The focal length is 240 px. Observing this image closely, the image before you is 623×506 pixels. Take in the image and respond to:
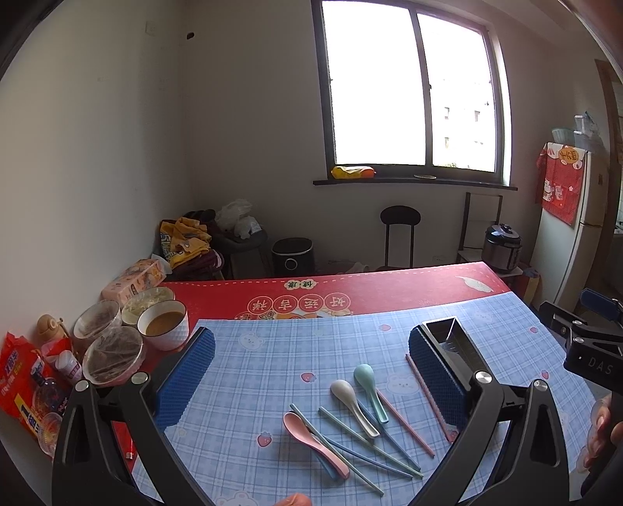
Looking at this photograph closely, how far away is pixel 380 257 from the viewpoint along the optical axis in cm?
152.9

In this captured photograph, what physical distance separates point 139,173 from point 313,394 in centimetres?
110.2

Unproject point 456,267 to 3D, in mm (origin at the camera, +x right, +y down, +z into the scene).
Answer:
(527, 33, 748)

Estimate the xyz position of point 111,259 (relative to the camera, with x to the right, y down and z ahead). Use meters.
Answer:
(-0.754, 0.001, 0.682)

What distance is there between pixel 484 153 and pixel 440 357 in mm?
2003

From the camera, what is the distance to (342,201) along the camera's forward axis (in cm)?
138.2

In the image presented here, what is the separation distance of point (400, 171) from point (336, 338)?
1.275 meters

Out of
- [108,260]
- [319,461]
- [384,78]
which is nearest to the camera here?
[319,461]

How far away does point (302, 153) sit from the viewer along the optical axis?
1.272 m

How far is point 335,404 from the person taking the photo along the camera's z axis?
37.7 cm

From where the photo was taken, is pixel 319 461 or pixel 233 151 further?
pixel 233 151

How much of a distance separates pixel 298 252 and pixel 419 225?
814 mm

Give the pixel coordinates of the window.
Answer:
[413,89]

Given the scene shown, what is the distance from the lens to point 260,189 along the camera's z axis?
1354mm

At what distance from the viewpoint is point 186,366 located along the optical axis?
8.4cm

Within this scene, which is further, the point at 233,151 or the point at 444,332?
the point at 233,151

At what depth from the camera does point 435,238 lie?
4.851 feet

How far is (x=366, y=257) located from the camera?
153.0 cm
